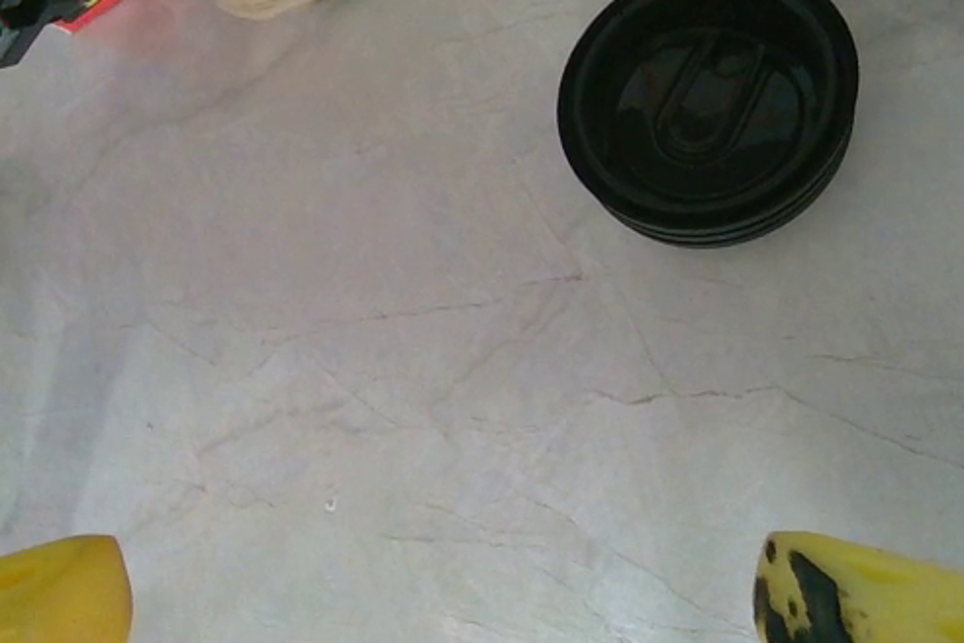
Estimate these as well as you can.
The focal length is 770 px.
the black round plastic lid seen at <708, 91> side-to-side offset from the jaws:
right by 0.092 m
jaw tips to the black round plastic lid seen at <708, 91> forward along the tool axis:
0.194 m
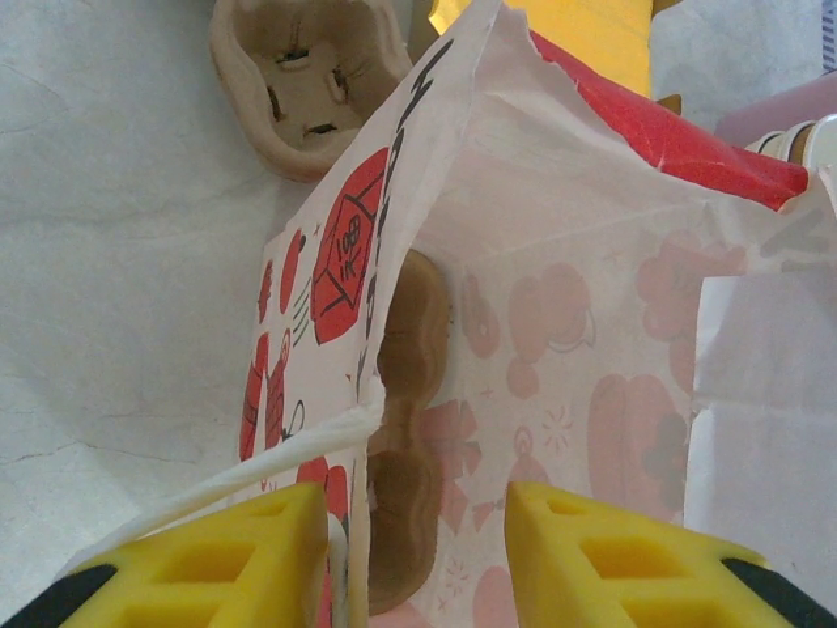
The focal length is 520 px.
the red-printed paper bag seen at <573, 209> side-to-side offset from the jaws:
right by 0.057 m
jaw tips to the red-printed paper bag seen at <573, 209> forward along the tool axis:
0.113 m
